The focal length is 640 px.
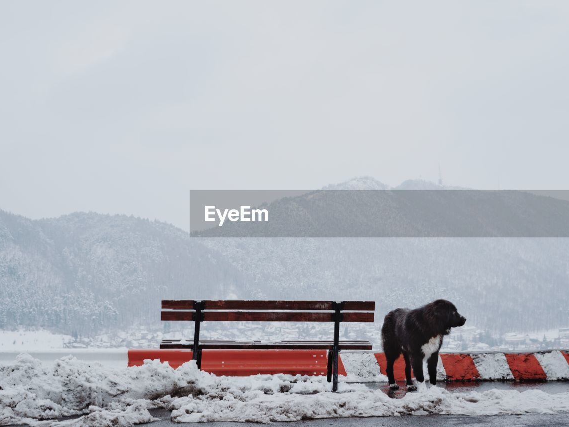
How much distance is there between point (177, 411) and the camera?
6.21 m

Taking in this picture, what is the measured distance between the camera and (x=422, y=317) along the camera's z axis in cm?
802

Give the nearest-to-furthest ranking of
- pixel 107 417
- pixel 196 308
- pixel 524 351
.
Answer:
1. pixel 107 417
2. pixel 196 308
3. pixel 524 351

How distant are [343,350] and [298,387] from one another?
3.10 ft

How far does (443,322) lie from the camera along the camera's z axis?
26.3ft

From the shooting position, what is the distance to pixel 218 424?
582cm

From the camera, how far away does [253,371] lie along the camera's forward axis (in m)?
8.97

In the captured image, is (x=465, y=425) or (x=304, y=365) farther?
(x=304, y=365)

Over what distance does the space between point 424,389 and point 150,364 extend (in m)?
3.23

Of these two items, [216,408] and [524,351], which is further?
[524,351]

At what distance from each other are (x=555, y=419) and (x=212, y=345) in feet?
13.4

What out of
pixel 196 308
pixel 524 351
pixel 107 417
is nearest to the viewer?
pixel 107 417

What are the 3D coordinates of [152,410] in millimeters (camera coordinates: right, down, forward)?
(-1354, 2026, 6588)

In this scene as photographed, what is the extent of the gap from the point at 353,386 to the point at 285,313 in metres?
1.30

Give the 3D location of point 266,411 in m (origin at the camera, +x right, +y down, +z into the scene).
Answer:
(-0.17, 1.89, 6.12)

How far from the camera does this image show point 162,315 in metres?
8.26

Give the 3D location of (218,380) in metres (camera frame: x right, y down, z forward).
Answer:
(-0.76, 1.95, 7.47)

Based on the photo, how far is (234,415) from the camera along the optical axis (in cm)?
606

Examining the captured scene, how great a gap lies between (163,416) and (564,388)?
529cm

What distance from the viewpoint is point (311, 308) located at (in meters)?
8.27

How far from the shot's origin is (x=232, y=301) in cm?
831

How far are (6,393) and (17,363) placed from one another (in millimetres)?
475

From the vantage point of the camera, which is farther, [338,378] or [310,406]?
[338,378]
